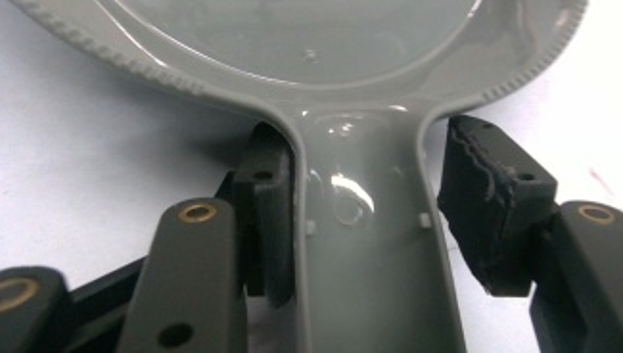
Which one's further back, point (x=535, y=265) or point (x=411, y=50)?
point (x=411, y=50)

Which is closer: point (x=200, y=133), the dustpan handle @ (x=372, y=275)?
the dustpan handle @ (x=372, y=275)

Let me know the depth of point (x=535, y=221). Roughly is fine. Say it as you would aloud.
seven centimetres

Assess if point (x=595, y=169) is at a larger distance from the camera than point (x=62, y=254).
yes

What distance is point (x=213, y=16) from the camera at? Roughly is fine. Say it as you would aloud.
eleven centimetres

